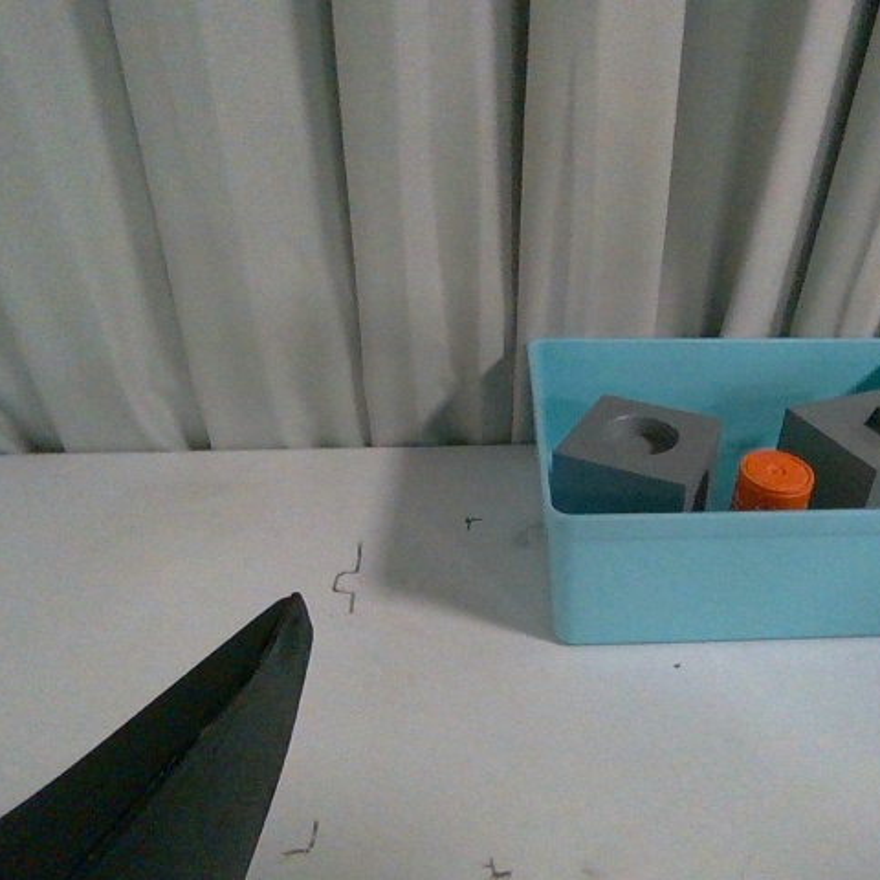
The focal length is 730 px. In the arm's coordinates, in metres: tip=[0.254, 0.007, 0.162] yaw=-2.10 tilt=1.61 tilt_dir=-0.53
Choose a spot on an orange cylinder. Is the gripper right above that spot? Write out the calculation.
Orange cylinder: at (772, 479)
Where the gripper would land: below the picture
Offset right in the picture ≈ 0.149 m
Offset up in the picture ≈ 0.307 m
Picture right, in the arm's axes = (cos(yaw), sin(yaw)) = (cos(-2.10), sin(-2.10)) = (-0.505, -0.863)
Picture up, in the arm's axes = (-sin(yaw), cos(yaw)) = (0.863, -0.505)
Move = offset right × picture right + offset up × picture up = 0.149 × (-0.505, -0.863) + 0.307 × (0.863, -0.505) = (0.190, -0.284) m
New position = tip + move = (0.254, 0.007) + (0.190, -0.284) = (0.444, -0.277) m
Distance to move = √(0.190² + (-0.284)²) = 0.342 m
Lined up (within 0.02 m)? 0.342 ≥ 0.02, so no
